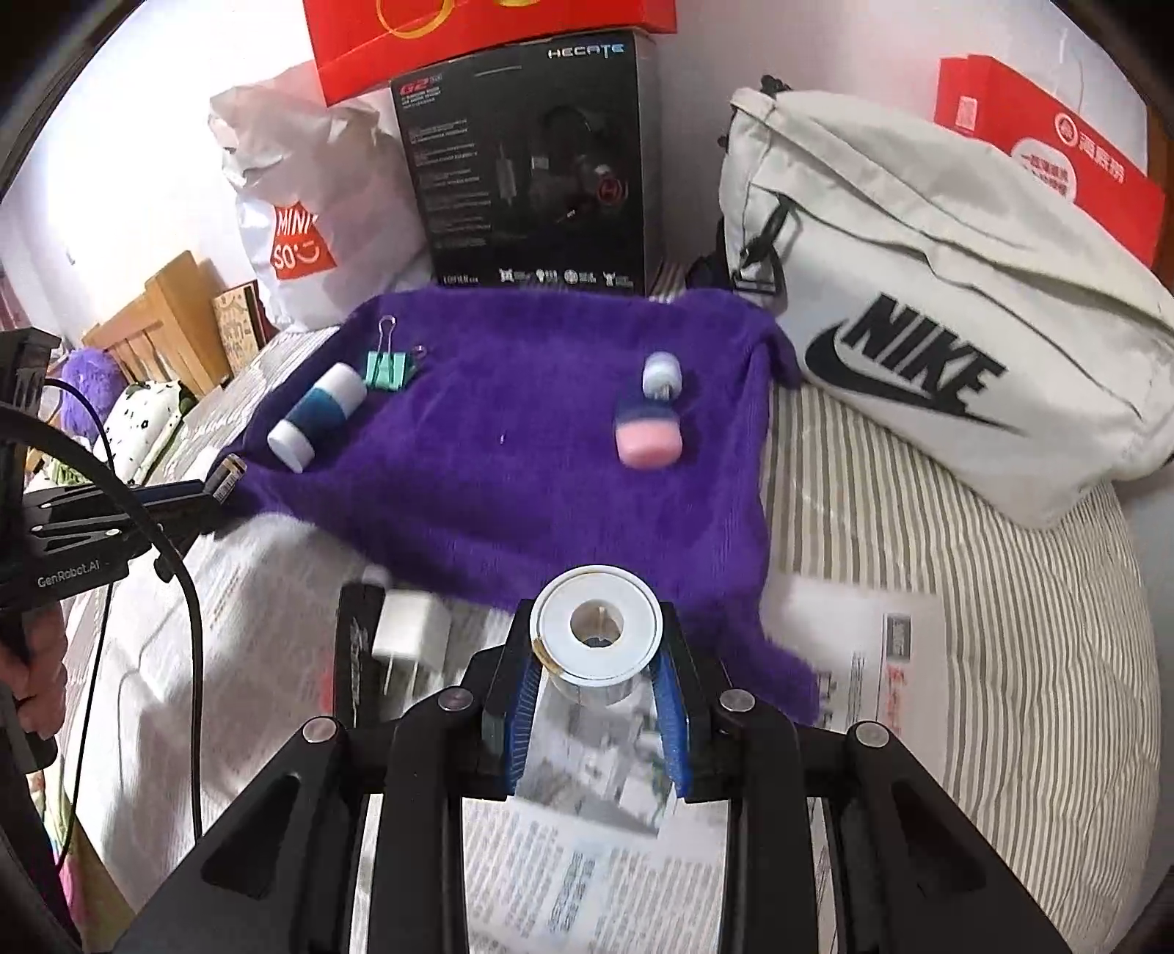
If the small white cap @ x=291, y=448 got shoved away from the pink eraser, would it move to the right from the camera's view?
no
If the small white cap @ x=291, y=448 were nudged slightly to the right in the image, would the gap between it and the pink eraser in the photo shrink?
yes
